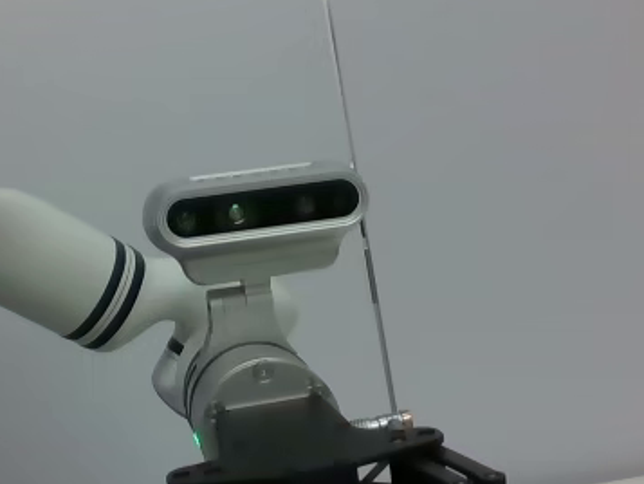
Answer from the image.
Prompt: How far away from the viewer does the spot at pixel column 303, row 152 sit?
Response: ~35.0 inches

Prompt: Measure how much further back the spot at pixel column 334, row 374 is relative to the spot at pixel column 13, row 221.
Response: ~15.4 inches

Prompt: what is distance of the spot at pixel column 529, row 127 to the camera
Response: ~35.4 inches

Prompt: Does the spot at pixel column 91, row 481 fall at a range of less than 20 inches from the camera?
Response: No

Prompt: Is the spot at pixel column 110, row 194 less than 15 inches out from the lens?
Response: No

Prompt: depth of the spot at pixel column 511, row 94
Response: ~35.3 inches

